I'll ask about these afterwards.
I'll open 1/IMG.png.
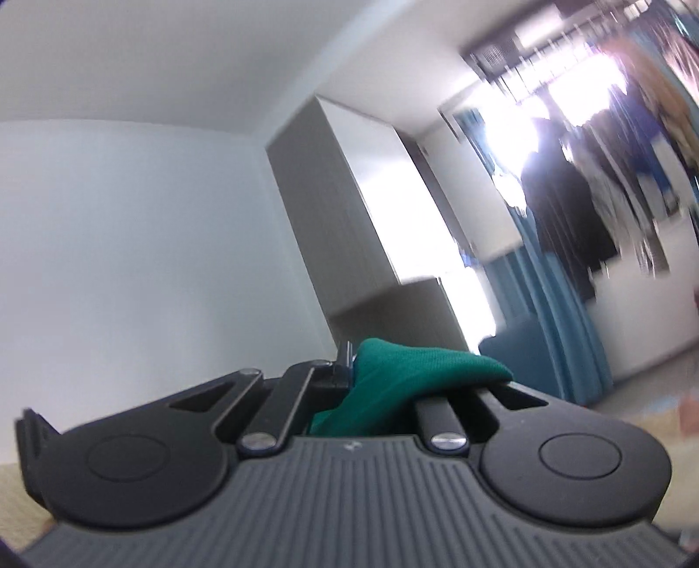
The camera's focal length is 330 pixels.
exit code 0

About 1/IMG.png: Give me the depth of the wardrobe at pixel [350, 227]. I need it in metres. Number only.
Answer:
1.63
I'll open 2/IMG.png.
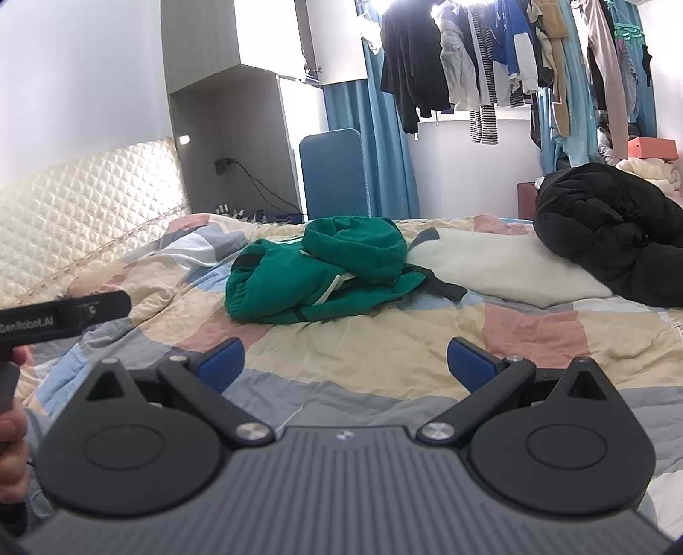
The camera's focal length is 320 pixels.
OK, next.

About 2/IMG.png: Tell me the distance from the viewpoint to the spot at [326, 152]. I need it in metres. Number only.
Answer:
1.74
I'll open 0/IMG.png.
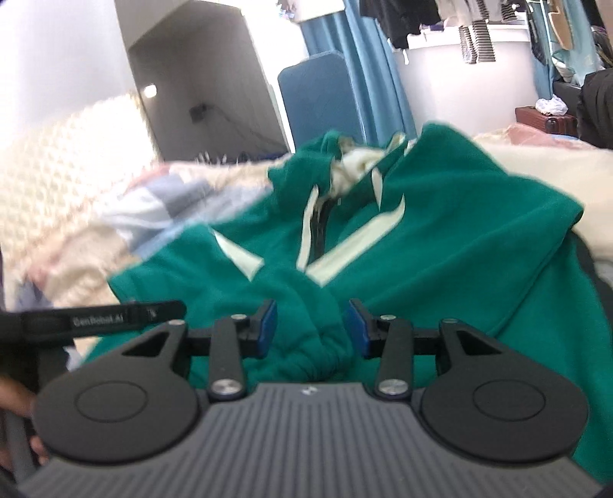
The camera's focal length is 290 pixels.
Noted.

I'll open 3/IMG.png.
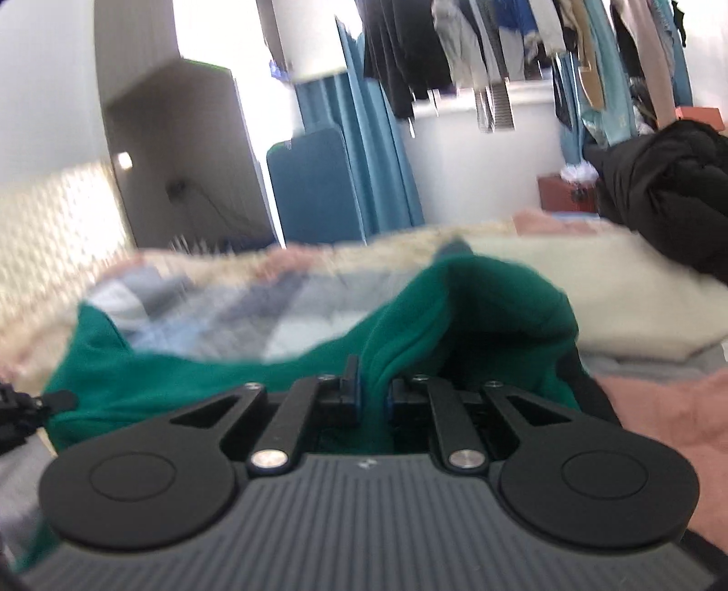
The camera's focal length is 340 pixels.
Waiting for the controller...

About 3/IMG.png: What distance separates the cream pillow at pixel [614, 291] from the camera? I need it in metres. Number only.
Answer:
0.31
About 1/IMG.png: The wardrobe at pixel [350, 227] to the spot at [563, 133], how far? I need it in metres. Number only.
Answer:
1.24
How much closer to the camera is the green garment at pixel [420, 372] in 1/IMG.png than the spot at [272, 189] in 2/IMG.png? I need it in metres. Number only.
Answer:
1.82
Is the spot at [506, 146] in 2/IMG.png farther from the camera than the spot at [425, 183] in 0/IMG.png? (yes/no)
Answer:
Yes
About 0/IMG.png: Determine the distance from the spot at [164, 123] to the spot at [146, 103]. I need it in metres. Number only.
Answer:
0.16
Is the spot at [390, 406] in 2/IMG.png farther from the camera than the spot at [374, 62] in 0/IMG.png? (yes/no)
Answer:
No
